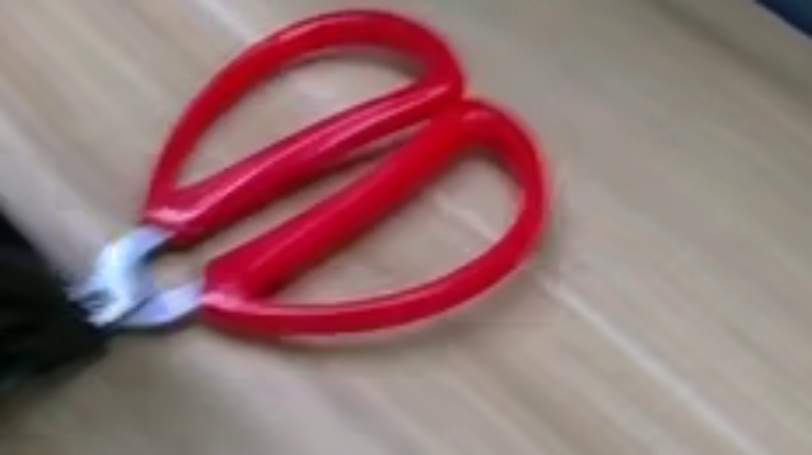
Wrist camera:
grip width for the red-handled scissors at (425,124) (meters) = 0.093
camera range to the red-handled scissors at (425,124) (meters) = 0.342
